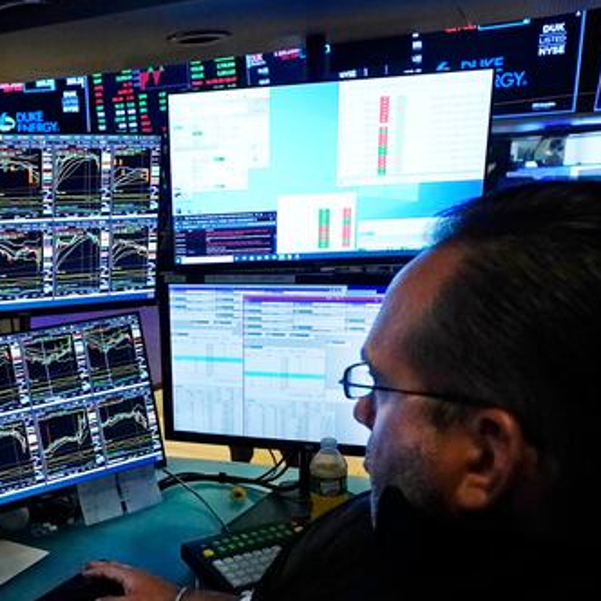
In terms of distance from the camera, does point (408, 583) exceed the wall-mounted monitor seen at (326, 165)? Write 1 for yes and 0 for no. 0
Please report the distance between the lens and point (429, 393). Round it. About 0.6m.
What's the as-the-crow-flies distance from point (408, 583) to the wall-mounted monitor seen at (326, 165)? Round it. About 0.8m.
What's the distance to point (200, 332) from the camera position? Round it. About 1.3m.
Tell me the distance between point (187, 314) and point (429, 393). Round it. About 0.7m.
